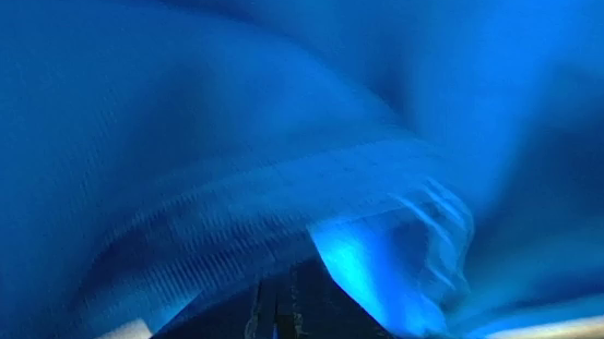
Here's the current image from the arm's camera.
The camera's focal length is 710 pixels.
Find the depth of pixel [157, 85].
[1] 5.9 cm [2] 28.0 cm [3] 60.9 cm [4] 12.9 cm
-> [4] 12.9 cm
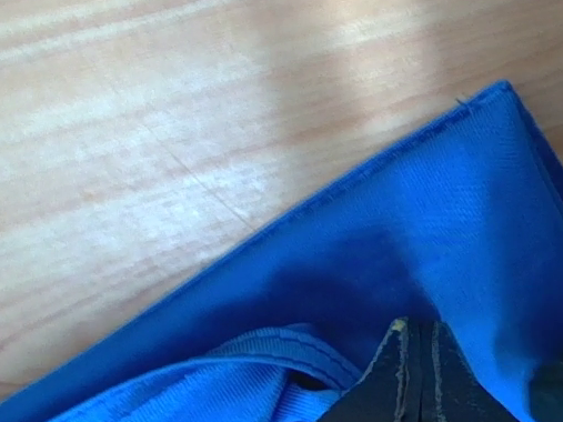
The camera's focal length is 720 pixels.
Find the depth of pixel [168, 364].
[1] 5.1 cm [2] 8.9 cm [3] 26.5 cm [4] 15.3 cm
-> [4] 15.3 cm
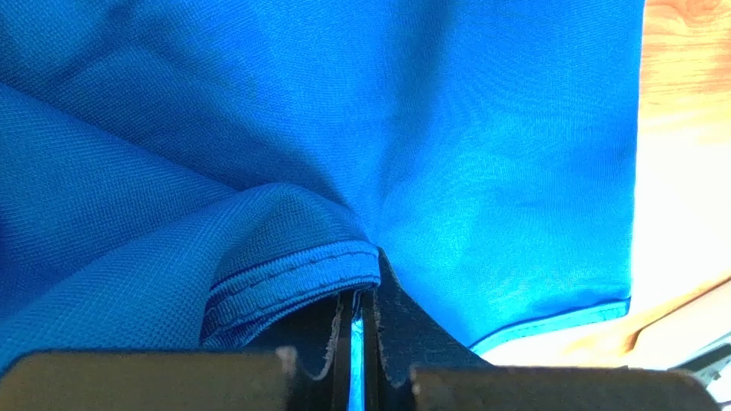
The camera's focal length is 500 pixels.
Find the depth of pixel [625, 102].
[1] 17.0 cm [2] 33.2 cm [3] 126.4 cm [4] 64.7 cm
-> [1] 17.0 cm
